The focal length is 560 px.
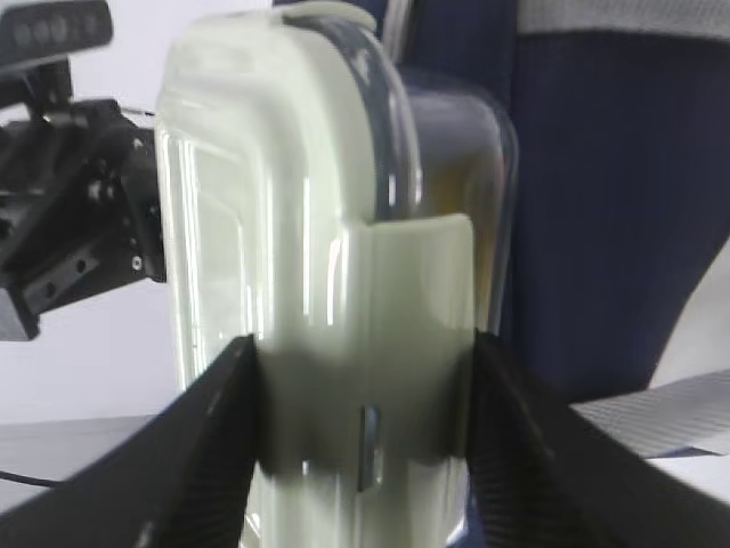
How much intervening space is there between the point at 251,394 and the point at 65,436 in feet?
2.805

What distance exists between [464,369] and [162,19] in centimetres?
66.5

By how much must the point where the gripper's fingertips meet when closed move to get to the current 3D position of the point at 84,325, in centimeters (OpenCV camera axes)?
(-38.5, 7.4, 64.9)

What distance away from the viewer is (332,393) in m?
0.098

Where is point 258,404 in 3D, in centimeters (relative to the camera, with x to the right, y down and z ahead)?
(-2.1, 2.9, 10.7)

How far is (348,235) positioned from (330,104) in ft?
0.071

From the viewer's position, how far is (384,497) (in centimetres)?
10.3

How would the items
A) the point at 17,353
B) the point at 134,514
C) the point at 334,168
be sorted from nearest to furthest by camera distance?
1. the point at 134,514
2. the point at 334,168
3. the point at 17,353

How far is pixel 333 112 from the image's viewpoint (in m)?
0.091

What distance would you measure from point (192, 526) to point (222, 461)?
0.016 meters

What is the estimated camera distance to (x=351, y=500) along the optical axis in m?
0.105

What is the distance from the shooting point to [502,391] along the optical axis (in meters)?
0.091

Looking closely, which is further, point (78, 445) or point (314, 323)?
point (78, 445)

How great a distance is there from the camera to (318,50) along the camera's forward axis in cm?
9.6

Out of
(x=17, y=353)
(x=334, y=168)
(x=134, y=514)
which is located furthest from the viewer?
(x=17, y=353)

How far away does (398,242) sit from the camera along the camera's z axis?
9.0cm

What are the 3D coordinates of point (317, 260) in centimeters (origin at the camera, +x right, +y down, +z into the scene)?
(-0.9, 0.1, 9.5)

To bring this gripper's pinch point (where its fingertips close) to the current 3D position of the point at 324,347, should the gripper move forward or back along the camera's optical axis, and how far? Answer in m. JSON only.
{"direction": "back", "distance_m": 0.025}

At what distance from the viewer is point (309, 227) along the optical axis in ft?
0.312

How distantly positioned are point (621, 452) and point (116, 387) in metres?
0.849

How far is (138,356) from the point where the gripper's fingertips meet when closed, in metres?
0.764

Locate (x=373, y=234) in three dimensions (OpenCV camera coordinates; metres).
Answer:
(0.001, -0.003, 0.089)

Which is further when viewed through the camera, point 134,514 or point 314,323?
point 314,323

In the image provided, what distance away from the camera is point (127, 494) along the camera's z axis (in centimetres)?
6.5

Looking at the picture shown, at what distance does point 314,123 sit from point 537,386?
5.7cm

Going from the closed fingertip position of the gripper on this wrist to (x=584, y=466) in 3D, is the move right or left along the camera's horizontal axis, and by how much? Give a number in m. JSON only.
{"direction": "right", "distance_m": 0.029}
